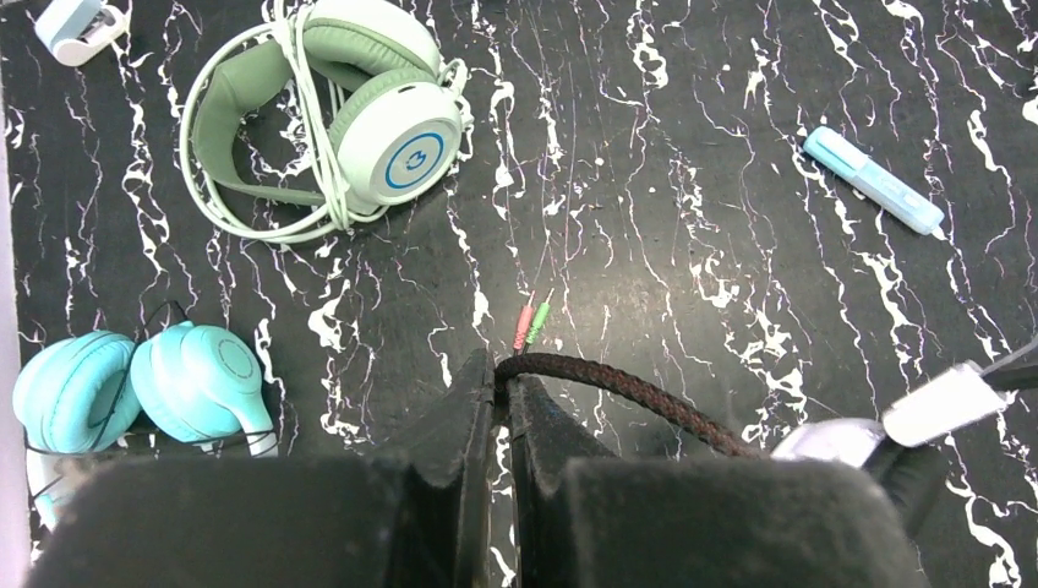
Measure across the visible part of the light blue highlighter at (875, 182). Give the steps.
Physical size ~ 12.1 cm
Edge pixels: (811, 134), (938, 229)
Size in pixels = sqrt((938 - 811)**2 + (229 - 134)**2) = 159 px
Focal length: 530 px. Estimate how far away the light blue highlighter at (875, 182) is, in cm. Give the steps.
Depth = focal length * physical size / size in pixels = 530 * 12.1 / 159 = 40.3 cm
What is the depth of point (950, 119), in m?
0.431
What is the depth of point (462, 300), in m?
0.426
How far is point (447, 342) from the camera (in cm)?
42.2
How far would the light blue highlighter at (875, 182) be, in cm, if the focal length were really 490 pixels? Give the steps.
Depth = focal length * physical size / size in pixels = 490 * 12.1 / 159 = 37.3 cm
